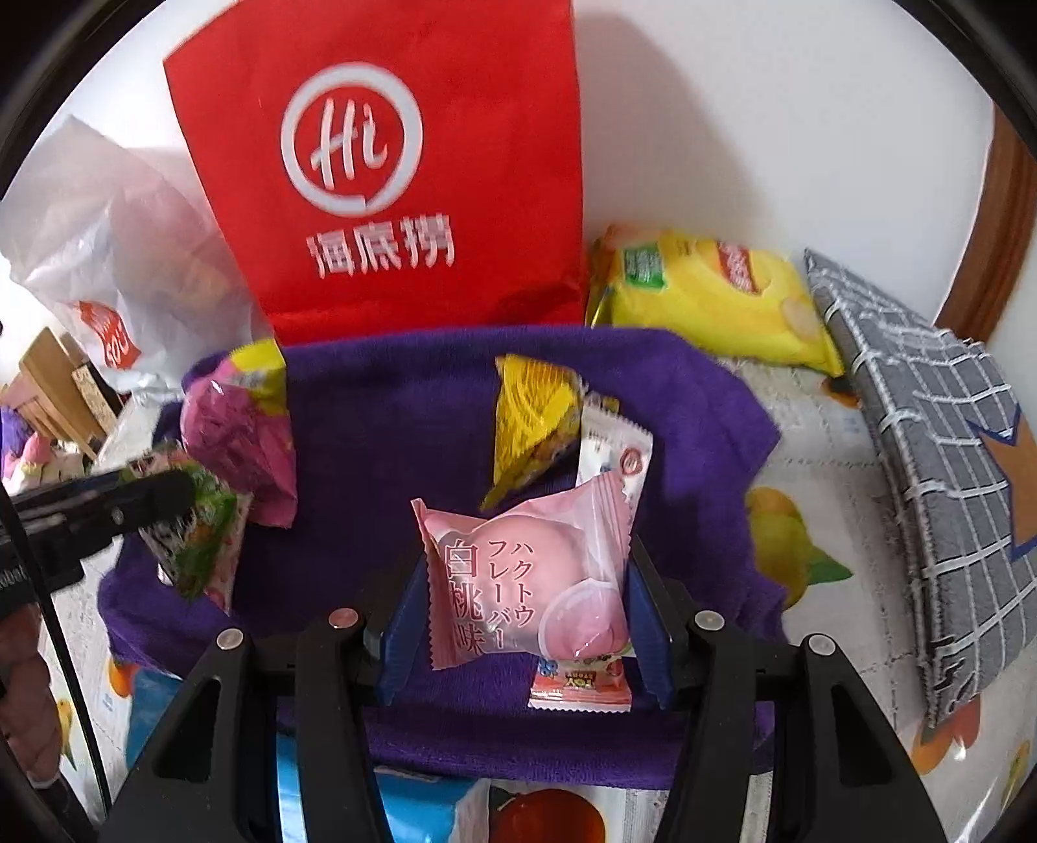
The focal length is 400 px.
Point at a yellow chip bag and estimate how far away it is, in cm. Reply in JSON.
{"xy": [542, 396], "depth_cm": 15.2}
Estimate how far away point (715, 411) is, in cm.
17.8
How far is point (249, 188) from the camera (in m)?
0.153
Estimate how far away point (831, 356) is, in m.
0.215
